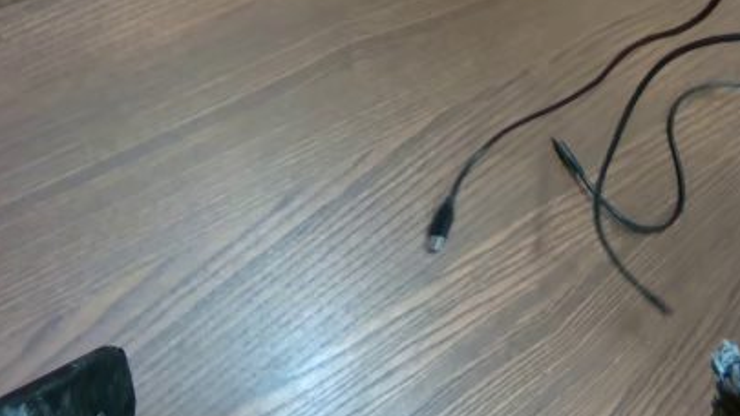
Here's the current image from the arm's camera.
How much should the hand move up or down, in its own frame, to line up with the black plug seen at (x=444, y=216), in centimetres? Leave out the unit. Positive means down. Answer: 18.2
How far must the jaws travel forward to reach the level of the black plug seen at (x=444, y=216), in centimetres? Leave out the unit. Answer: 36.7
